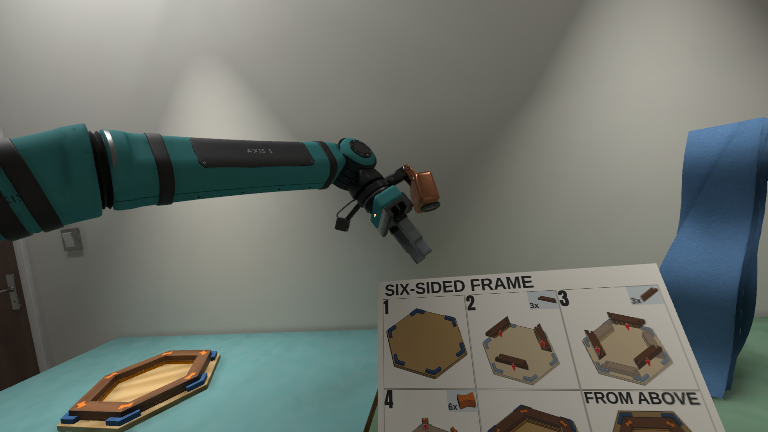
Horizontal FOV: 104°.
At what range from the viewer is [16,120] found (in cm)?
117.9

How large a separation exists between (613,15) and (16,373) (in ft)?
8.285

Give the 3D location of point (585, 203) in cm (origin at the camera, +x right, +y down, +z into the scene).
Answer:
(54.1, -3.4, 81.6)

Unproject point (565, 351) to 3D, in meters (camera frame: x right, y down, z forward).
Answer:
(0.254, 0.189, 0.424)

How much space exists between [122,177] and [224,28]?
89.0 cm

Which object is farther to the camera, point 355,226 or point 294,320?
point 294,320

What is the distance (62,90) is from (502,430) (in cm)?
170.0

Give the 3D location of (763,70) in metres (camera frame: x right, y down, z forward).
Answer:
(0.895, -0.343, 0.717)

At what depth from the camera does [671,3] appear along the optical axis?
2.427ft

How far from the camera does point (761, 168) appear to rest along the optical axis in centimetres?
50.9

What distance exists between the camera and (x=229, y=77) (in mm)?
987

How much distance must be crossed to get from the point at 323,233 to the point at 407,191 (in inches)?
11.84

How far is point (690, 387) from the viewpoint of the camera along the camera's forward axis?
0.379 meters

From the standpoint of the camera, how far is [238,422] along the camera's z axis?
606 millimetres

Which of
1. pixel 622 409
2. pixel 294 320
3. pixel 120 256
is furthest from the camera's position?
pixel 120 256

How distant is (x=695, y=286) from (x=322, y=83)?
0.989 meters

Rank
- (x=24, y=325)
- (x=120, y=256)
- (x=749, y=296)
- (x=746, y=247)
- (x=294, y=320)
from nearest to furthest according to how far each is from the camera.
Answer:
(x=746, y=247) → (x=749, y=296) → (x=294, y=320) → (x=120, y=256) → (x=24, y=325)

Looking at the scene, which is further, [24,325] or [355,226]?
[24,325]

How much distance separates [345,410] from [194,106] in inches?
40.50

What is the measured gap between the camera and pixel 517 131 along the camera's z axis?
0.833 m

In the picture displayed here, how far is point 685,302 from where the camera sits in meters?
0.549

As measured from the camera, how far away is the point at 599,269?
1.501ft

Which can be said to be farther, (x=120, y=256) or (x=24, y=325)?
(x=24, y=325)
